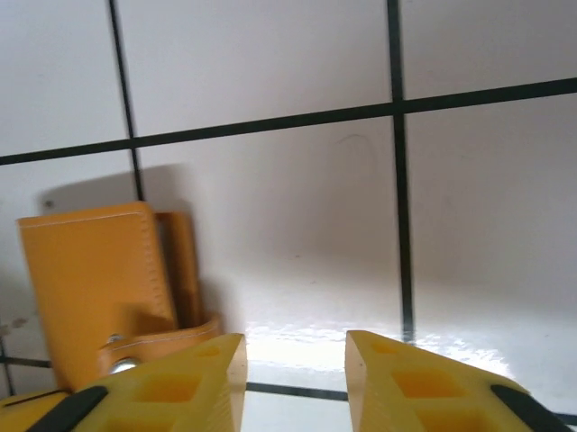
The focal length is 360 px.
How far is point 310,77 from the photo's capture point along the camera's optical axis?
0.12m

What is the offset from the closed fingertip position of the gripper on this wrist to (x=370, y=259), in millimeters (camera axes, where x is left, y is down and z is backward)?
(-26, -21, -26)

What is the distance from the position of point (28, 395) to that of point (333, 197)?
161mm

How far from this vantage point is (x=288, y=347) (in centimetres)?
13.4

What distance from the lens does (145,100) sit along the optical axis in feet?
0.44

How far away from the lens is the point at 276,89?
119 millimetres

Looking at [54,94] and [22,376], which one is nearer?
[54,94]

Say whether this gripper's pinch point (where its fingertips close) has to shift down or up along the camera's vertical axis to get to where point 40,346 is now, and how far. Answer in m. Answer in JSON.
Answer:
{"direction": "down", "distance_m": 0.028}

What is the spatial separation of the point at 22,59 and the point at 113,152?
0.06 metres

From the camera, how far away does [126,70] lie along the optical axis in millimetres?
135

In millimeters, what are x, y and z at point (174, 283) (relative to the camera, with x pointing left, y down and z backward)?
(45, 25, -139)

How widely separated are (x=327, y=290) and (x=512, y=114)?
0.08 metres

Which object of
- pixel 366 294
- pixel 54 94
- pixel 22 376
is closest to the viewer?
pixel 366 294

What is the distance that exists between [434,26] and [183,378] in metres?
0.11

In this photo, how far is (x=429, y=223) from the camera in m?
0.11

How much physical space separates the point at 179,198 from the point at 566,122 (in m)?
0.13

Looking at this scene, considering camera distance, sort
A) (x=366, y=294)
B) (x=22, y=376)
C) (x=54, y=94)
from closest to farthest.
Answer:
(x=366, y=294), (x=54, y=94), (x=22, y=376)

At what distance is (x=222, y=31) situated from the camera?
121 mm

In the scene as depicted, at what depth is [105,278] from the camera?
0.437 feet

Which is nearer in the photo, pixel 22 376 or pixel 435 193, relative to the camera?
pixel 435 193

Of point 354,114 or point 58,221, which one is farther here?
point 58,221

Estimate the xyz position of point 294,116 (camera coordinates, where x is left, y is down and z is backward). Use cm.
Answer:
(-0.2, -3.5, -11.9)

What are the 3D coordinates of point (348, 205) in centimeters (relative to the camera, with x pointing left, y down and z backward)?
(-2.0, -0.5, -11.9)

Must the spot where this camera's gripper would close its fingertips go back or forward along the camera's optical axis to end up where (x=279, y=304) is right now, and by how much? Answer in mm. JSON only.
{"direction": "forward", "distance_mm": 39}

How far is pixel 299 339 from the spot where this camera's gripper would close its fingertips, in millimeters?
40

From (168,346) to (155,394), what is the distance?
5.7cm

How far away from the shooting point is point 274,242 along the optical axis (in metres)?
0.13
